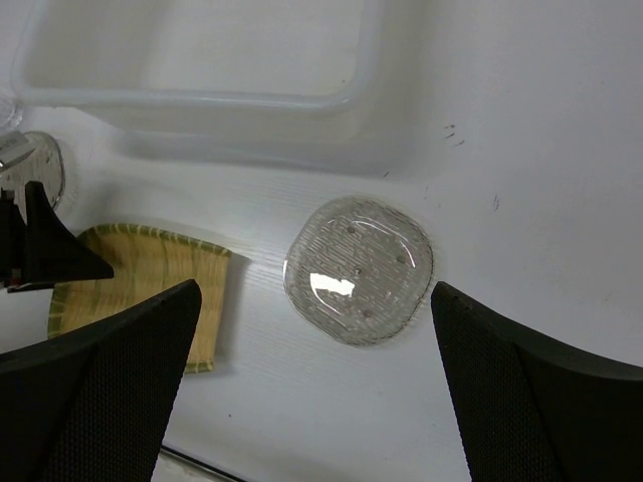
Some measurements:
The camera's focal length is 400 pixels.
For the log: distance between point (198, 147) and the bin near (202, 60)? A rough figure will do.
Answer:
12 centimetres
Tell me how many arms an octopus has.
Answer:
An octopus has eight arms.
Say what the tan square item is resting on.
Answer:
The tan square item is resting on the pale tabletop.
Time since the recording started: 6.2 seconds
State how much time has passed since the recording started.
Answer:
6.2 seconds have passed since the recording started.
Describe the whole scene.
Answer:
A pale tabletop holds a whitish translucent bin, a clear round dish-like object and a tan square plate with a greenish edge. Two dark gripper fingers reach in from the bottom corners, and another dark pointed object comes in from the left. Part of another round greyish object shows at the left edge.
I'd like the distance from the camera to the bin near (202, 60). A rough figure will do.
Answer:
52 centimetres
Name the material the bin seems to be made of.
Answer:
Translucent plastic
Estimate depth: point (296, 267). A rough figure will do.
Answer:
43 centimetres
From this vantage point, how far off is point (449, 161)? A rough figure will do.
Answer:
42 centimetres
